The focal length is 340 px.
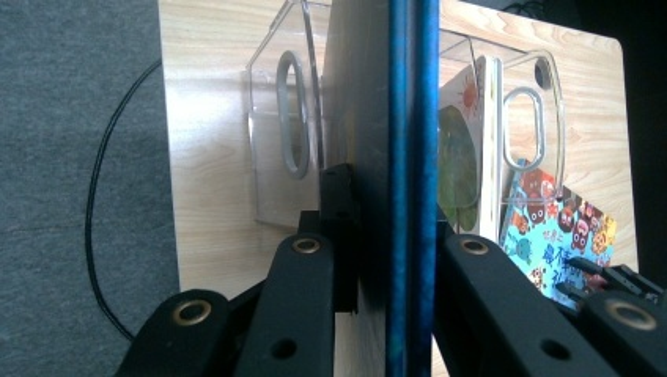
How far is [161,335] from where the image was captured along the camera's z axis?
55 millimetres

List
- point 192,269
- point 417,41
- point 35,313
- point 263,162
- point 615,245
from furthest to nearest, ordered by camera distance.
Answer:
1. point 35,313
2. point 615,245
3. point 263,162
4. point 192,269
5. point 417,41

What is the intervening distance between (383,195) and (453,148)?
0.284 meters

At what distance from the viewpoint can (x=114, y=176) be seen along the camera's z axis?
81.5cm

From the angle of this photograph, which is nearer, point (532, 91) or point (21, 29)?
point (532, 91)

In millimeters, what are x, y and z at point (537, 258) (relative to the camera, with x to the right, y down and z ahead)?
(289, 99, 483)

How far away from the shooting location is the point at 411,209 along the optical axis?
0.064 m

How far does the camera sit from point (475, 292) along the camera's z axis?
0.202ft

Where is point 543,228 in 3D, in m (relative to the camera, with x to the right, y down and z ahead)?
(0.304, 0.058, 0.491)

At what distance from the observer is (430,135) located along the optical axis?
0.061 metres

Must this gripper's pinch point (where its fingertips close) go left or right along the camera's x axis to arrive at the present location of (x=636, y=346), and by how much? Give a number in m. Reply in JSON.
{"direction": "right", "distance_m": 0.036}

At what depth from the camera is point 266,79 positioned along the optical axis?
13.00 inches

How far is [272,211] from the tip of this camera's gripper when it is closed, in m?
0.231

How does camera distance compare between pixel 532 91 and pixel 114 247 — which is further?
pixel 114 247

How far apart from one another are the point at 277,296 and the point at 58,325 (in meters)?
0.971

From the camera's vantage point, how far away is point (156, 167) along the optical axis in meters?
0.857

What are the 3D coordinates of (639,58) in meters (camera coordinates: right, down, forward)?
(0.913, -0.388, 1.014)

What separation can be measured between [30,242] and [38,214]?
0.063 meters

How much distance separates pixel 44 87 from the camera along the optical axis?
760 millimetres

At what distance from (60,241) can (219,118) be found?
2.326 feet

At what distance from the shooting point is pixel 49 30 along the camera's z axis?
2.514 ft

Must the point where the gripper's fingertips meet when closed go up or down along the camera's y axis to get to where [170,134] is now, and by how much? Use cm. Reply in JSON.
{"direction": "up", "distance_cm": 4.9}

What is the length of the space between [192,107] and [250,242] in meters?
0.133

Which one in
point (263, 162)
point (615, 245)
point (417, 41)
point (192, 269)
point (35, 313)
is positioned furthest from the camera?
point (35, 313)

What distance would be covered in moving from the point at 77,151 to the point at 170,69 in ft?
2.190

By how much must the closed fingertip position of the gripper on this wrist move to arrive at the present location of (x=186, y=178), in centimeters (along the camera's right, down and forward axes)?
(-13.8, -1.1, 18.5)

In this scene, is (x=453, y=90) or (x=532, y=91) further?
(x=453, y=90)
